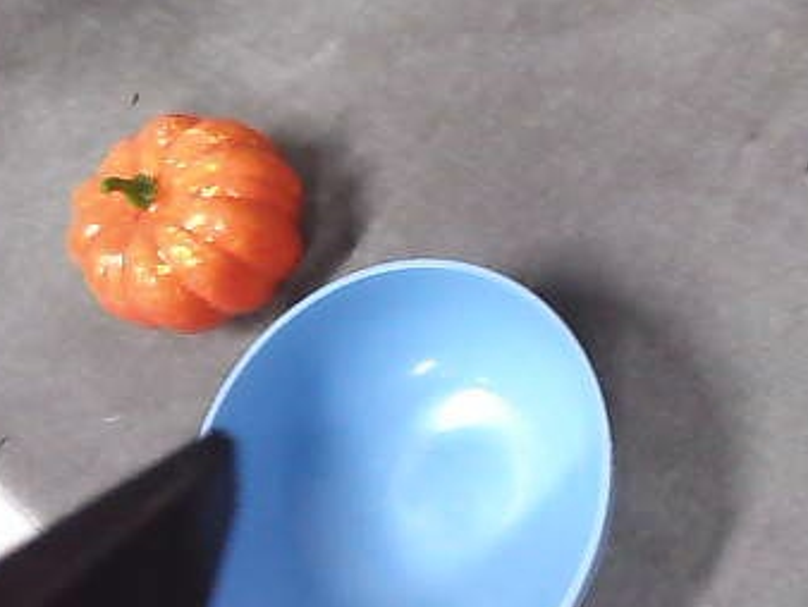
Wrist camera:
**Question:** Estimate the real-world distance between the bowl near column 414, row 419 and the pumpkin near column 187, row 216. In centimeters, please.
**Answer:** ~11 cm.

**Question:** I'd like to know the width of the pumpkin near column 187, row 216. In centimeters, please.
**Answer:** ~8 cm.

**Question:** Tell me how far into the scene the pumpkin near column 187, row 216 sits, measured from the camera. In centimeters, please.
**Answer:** ~38 cm.

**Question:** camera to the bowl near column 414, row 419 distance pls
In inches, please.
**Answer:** ~14 in.

